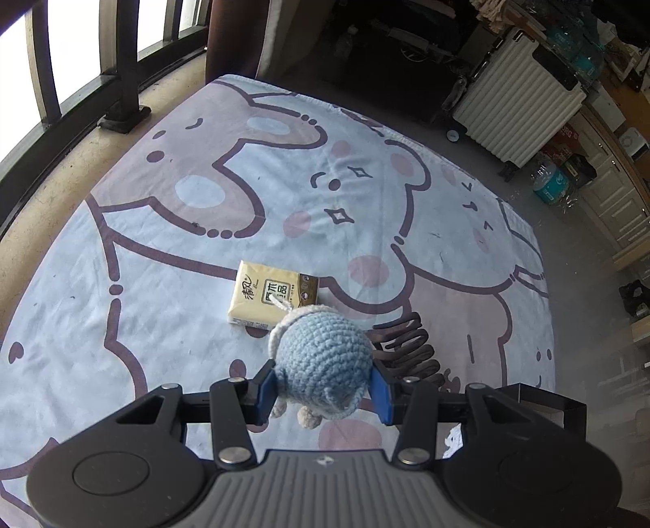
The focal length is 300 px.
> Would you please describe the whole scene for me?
A black gripper is holding a light blue crocheted toy above a cartoon-patterned cloth, with a small yellow packet and a dark ridged object close by. Behind the covered surface there is a silver-white suitcase on a grey floor, along with cabinets and assorted household items. Dark railings let in bright light at the upper left.
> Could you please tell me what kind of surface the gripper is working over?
It is working over a surface covered with a pale cloth printed with cartoon animals.
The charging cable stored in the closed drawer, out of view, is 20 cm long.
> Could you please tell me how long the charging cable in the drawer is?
The charging cable is 20 cm long.
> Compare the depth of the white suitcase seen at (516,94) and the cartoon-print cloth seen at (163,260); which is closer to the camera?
The cartoon-print cloth
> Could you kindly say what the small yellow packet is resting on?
The yellow packet is resting on the cloth with the cartoon print.
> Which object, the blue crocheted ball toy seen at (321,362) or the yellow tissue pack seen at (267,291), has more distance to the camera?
The yellow tissue pack
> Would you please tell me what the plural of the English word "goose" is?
The plural of "goose" is "geese".
